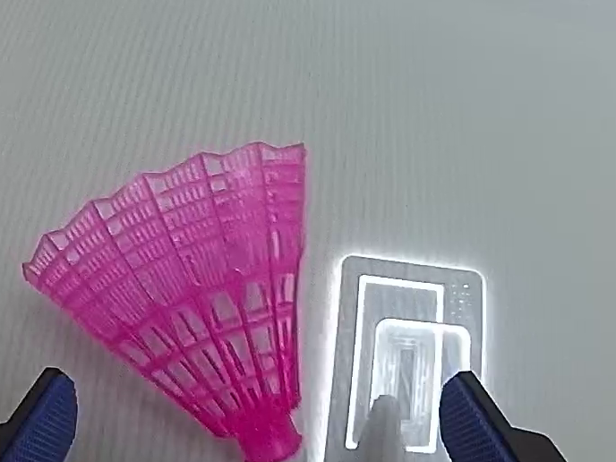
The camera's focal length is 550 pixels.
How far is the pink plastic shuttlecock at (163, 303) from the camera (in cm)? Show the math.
True size: about 5.3 cm
Edges: (54, 302), (297, 306)
Size in the image = sqrt((297 - 54)^2 + (306 - 302)^2) = 243 px
Distance = focal length * true size / size in the image = 550 * 5.3 / 243 = 12.0 cm
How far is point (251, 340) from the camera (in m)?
0.113
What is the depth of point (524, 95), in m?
0.174
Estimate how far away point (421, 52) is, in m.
0.176
